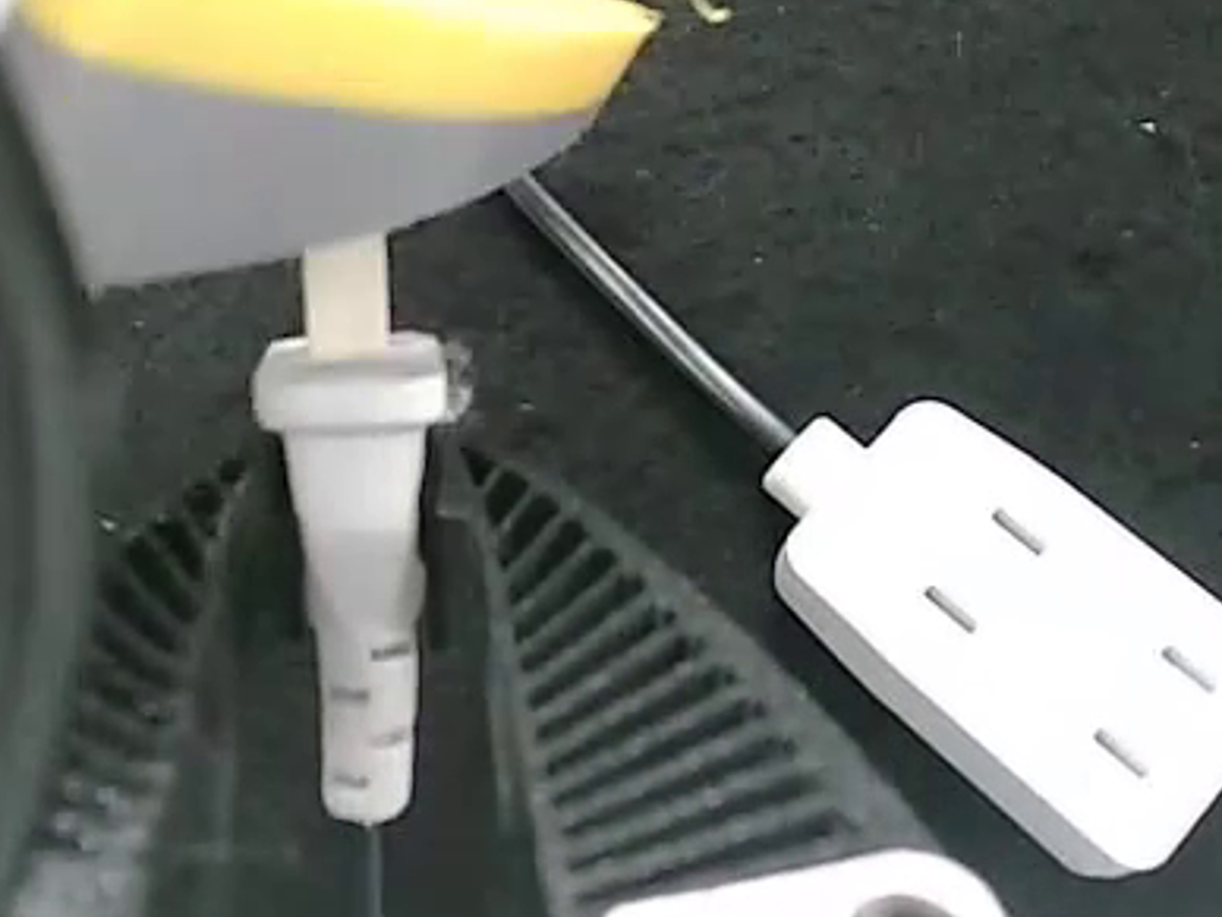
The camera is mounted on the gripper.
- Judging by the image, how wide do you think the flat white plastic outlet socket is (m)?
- 0.03 meters
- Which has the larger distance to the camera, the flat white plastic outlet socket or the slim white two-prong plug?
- The flat white plastic outlet socket
